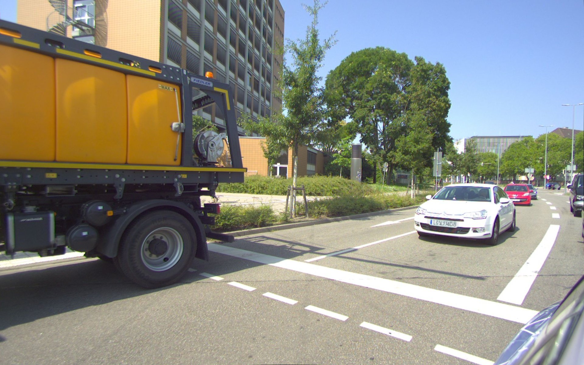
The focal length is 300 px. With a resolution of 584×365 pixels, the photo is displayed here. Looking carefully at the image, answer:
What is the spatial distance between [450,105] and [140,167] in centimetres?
4095

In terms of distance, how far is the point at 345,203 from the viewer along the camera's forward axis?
12355 mm

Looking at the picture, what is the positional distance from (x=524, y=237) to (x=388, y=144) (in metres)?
40.7

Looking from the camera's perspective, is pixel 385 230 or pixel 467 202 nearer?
pixel 467 202

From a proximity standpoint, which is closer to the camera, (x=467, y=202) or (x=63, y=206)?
(x=63, y=206)

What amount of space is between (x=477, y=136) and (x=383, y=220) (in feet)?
109

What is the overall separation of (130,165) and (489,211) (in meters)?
7.36

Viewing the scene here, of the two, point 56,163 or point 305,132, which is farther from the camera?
point 305,132

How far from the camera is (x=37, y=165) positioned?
10.8ft

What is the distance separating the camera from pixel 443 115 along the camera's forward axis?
3781cm

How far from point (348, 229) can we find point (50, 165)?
7428mm

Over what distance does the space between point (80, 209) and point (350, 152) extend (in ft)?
91.7

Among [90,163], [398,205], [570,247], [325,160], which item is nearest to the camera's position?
[90,163]

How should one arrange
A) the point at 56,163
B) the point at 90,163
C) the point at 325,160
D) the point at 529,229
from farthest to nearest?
1. the point at 325,160
2. the point at 529,229
3. the point at 90,163
4. the point at 56,163

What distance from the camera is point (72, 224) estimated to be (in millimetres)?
3758

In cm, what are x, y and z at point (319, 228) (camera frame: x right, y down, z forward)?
(96, 147, 935)

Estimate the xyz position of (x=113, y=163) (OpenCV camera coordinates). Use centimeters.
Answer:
(-219, -19, 379)

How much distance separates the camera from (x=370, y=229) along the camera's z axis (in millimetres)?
9271

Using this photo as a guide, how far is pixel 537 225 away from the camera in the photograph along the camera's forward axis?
10143mm

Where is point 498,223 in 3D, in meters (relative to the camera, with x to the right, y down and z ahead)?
(5.06, 1.03, 7.29)

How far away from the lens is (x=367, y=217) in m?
12.2

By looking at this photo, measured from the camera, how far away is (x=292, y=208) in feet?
35.8

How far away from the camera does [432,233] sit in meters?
7.74
